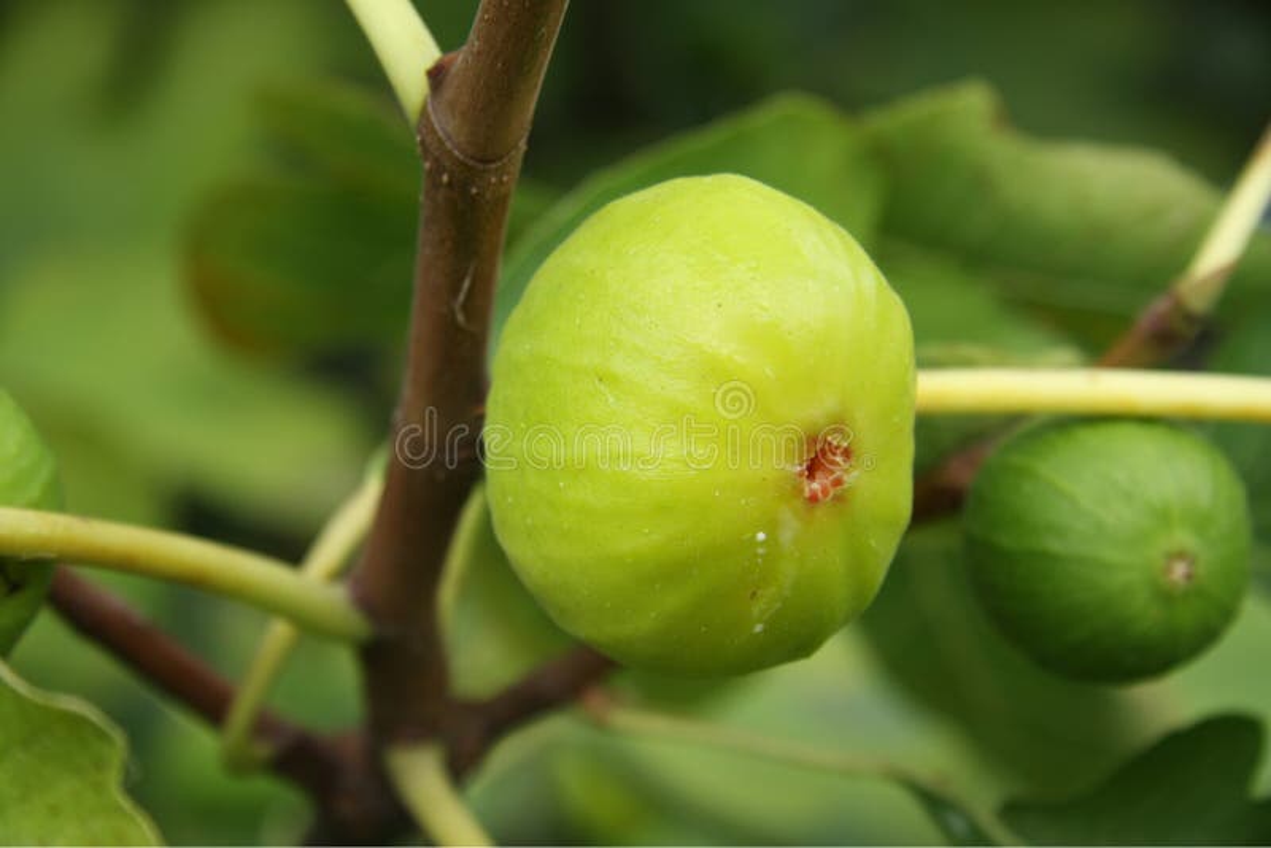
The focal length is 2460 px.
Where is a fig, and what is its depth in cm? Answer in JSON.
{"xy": [704, 427], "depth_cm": 22.1}
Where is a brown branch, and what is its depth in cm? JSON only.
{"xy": [523, 704], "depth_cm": 29.5}
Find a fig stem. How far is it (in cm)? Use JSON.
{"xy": [285, 631], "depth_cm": 28.6}
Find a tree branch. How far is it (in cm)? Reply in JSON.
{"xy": [189, 680], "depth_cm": 28.5}
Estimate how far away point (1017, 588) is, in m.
0.27
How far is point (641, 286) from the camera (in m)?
0.23
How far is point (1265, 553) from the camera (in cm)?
31.1
